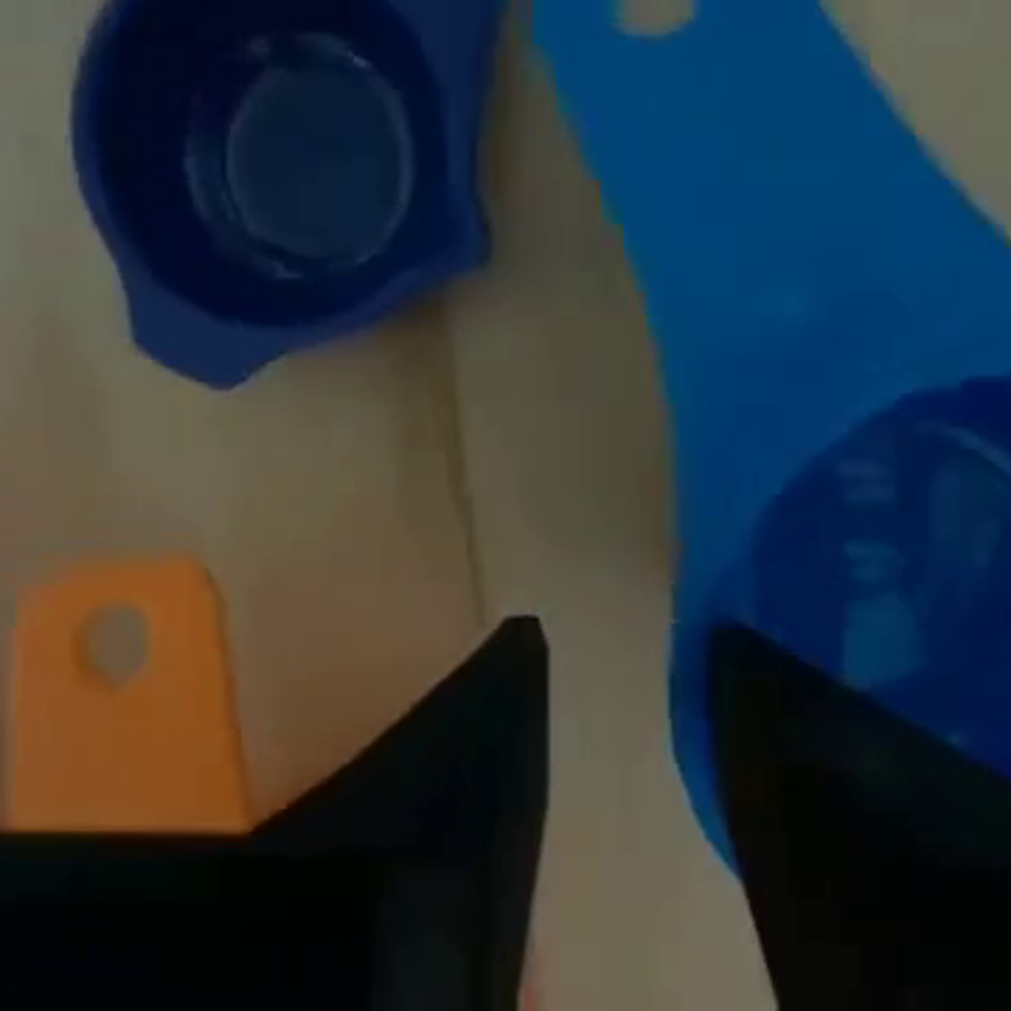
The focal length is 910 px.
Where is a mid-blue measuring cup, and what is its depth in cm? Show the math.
Position in the image: (279, 116)
Opposite edges: (85, 193), (476, 193)
Apparent size = 476 - 85 = 391 px
Actual size ≈ 5.3 cm
Distance from the camera = focal length × actual size / apparent size = 910 × 5.3 / 391 = 12.3 cm
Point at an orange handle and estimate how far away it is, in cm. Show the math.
Position in the image: (127, 768)
Opposite edges: (12, 693), (231, 693)
Apparent size = 231 - 12 = 219 px
Actual size ≈ 2.9 cm
Distance from the camera = focal length × actual size / apparent size = 910 × 2.9 / 219 = 12.1 cm
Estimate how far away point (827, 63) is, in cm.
13.2
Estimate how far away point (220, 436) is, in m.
0.154
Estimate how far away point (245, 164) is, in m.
0.136
